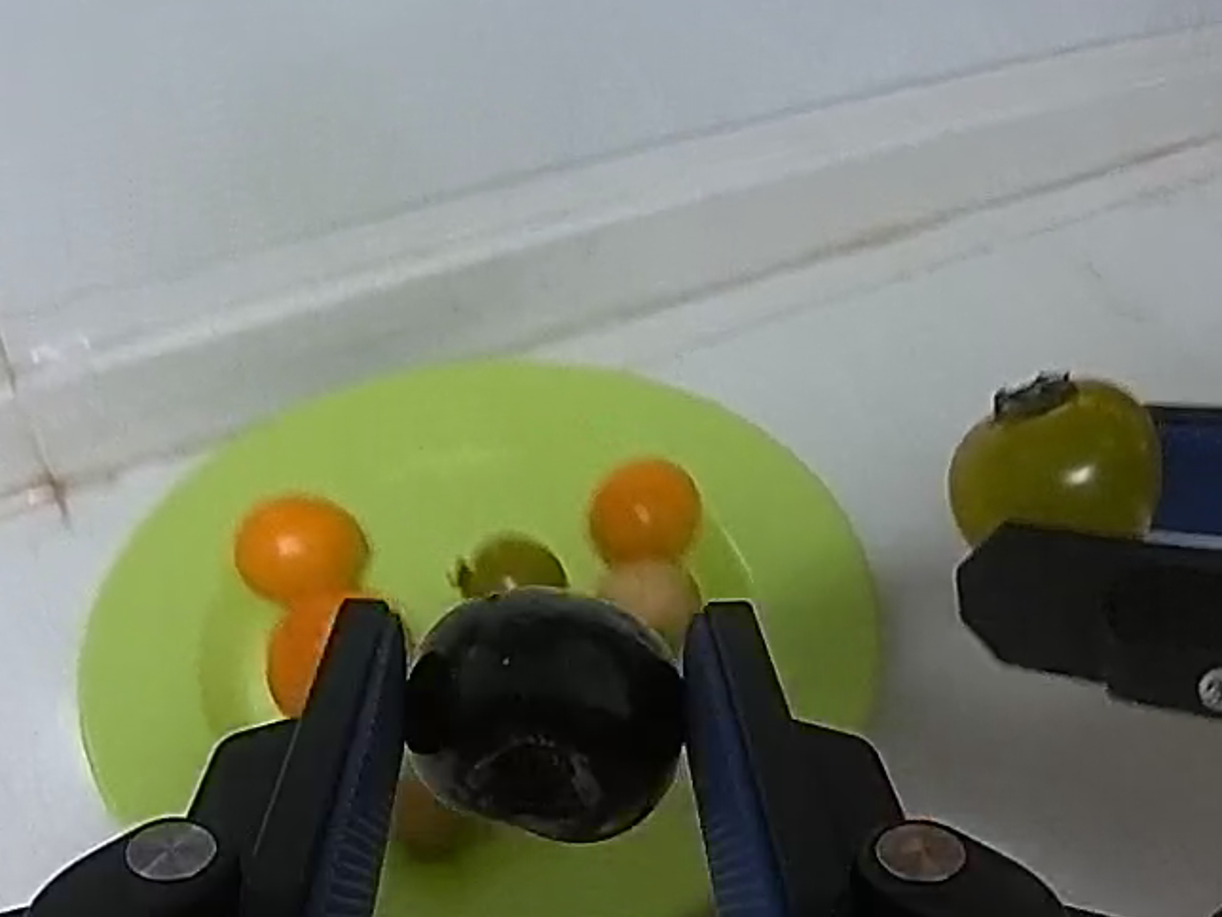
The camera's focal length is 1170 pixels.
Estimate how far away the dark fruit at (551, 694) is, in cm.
12.3
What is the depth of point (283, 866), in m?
0.079
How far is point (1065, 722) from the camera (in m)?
0.277
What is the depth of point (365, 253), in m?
0.407
